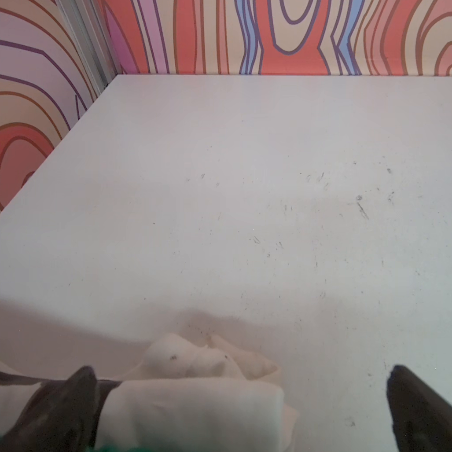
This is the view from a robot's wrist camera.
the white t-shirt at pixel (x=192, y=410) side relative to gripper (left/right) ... left
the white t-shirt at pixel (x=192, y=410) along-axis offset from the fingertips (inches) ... 0.2
